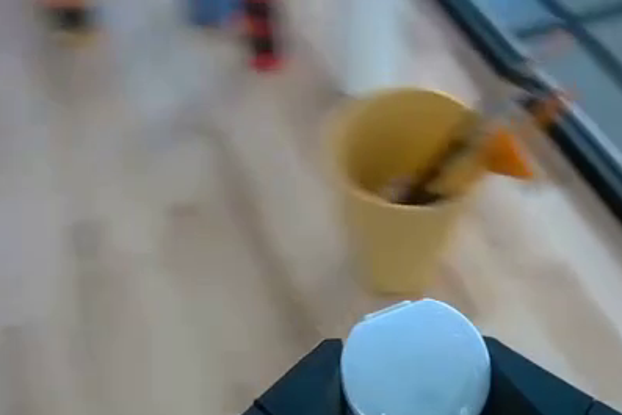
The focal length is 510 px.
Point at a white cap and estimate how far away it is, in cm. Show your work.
Location: (415, 362)
Opposite edges: (349, 402), (486, 348)
Apparent span = sqrt((486 - 349)**2 + (402 - 348)**2) = 147 px
True span ~ 2.7 cm
Depth = focal length * true span / apparent span = 510 * 2.7 / 147 = 9.4 cm
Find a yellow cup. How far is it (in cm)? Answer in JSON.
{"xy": [389, 130], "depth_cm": 28.0}
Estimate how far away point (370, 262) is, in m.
0.294
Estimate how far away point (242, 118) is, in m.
0.399
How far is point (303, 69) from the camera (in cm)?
42.9
